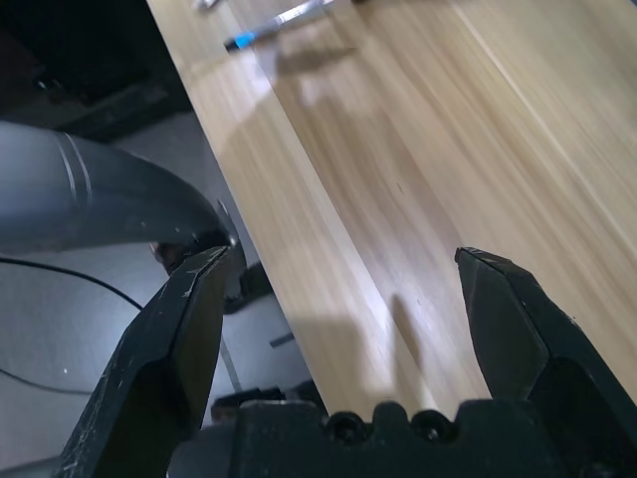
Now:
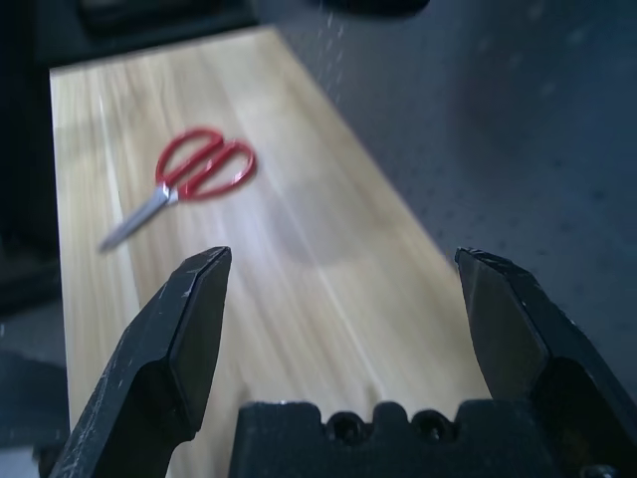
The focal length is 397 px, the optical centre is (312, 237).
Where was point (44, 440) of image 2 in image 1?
[169, 234]
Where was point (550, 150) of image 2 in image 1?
out of view
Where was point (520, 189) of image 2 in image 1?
out of view
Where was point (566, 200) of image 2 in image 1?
out of view
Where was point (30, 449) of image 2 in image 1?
[158, 243]
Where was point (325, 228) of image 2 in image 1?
out of view
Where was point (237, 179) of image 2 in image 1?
out of view
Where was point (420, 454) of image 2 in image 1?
on the gripper
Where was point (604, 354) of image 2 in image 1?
out of view
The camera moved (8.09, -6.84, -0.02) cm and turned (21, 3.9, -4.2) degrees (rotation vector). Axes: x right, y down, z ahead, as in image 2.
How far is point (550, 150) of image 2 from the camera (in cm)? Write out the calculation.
In image 1: out of view, so can't triangulate
Estimated depth ≈ 19.4 cm
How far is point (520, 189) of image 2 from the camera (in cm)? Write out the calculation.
In image 1: out of view, so can't triangulate
Estimated depth ≈ 22.0 cm
